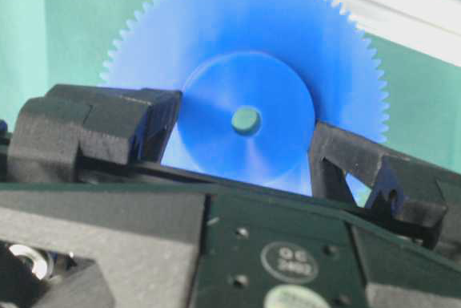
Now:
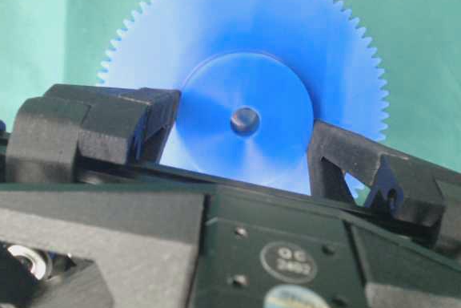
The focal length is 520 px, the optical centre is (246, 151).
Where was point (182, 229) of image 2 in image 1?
moved
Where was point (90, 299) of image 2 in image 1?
moved
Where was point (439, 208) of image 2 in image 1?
moved
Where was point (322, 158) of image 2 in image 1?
moved
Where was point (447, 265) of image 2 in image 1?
on the gripper
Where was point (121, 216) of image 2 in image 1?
moved
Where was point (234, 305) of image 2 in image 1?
on the gripper
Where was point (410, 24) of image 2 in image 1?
out of view
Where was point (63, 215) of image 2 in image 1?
moved
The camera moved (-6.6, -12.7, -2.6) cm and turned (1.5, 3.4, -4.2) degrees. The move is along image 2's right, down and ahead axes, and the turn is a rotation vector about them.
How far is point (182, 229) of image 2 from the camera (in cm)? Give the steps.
Match in image 1: it moved, so can't triangulate
Depth ≈ 9.2 cm
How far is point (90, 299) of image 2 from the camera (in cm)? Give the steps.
Match in image 1: it moved, so can't triangulate
Depth ≈ 9.6 cm
